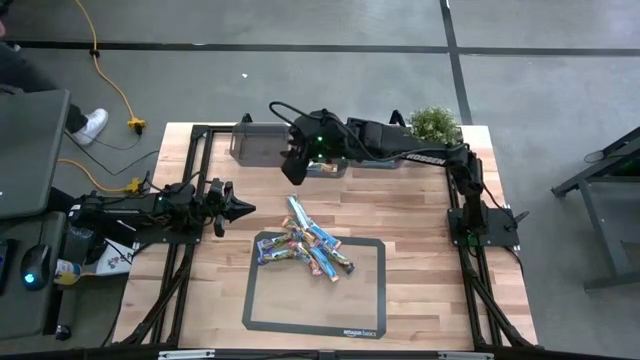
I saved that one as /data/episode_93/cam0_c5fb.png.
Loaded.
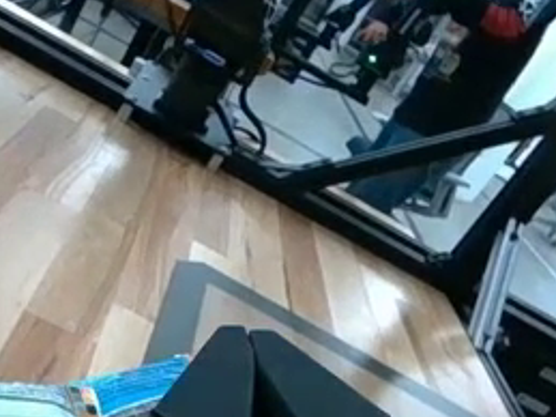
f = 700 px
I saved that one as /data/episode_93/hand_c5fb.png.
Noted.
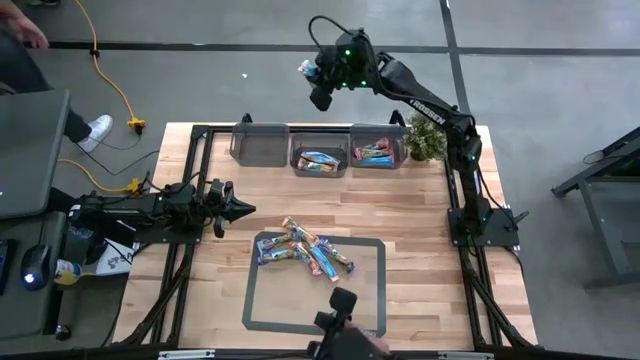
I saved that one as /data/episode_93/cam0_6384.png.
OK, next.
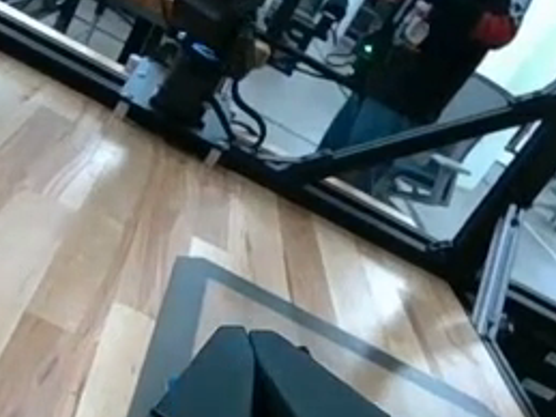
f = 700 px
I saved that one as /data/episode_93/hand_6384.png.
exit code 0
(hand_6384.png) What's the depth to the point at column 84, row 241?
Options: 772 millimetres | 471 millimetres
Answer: 471 millimetres
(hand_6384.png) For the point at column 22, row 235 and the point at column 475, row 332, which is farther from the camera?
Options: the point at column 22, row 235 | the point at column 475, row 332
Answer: the point at column 475, row 332
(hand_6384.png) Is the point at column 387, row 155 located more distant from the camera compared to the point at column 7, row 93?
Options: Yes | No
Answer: Yes
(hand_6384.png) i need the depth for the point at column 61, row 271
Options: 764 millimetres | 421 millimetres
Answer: 421 millimetres
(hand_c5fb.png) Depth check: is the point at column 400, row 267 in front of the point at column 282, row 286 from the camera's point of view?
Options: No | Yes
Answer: No
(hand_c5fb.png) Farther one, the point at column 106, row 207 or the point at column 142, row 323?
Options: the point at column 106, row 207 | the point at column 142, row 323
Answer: the point at column 106, row 207
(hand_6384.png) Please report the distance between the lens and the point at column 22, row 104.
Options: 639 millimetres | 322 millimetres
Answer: 639 millimetres
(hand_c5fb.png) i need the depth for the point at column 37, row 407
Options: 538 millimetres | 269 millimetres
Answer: 269 millimetres
